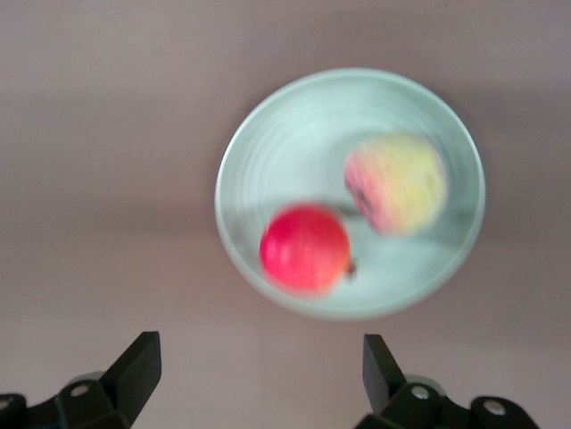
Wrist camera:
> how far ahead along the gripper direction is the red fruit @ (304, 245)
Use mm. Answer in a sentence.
The red fruit @ (304, 245) lies ahead of the gripper tips, along the gripper axis, by 106 mm.
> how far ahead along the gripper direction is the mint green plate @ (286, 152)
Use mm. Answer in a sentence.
The mint green plate @ (286, 152) lies ahead of the gripper tips, along the gripper axis, by 154 mm.
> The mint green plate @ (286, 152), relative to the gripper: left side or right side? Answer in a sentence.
Horizontally, the mint green plate @ (286, 152) is offset from the gripper to the right.
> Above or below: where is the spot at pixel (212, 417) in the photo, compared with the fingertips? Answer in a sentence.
In the photo, the spot at pixel (212, 417) is below the fingertips.
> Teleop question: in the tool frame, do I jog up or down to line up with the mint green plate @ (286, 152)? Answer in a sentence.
In the gripper frame, pointing straight at the mint green plate @ (286, 152) requires the gripper to move up.
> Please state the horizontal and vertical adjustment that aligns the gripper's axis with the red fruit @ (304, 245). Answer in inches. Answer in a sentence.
To line the gripper up with the red fruit @ (304, 245) in its own frame, it should move 1 in to the right and 1 in up.
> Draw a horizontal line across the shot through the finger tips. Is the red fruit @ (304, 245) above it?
Yes.
